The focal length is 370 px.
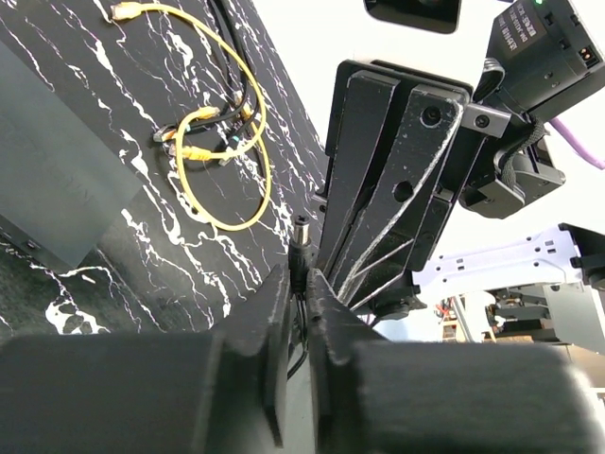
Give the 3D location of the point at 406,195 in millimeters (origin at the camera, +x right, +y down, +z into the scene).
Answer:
(45, -16, 164)

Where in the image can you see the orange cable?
[267,156]

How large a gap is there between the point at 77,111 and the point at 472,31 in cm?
31.5

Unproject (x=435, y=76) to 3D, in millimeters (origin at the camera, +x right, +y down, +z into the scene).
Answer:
(58, -69, 163)

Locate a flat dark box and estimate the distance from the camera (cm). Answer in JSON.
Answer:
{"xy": [57, 180], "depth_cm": 26.4}

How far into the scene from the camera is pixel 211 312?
0.390 m

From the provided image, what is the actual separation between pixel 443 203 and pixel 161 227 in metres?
0.275

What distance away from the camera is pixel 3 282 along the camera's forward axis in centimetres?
24.3

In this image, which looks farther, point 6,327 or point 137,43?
point 137,43

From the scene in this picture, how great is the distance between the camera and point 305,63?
0.728 m

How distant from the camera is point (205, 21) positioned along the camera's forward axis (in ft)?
1.673

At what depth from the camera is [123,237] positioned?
12.80 inches

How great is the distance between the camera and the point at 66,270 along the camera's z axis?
267 mm

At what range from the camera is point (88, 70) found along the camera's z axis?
13.24 inches

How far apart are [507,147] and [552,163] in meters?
0.065

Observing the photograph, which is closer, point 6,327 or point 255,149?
point 6,327

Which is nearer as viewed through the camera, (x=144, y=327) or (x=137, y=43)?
(x=144, y=327)

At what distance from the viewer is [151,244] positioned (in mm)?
348

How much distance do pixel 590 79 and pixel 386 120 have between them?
138 mm
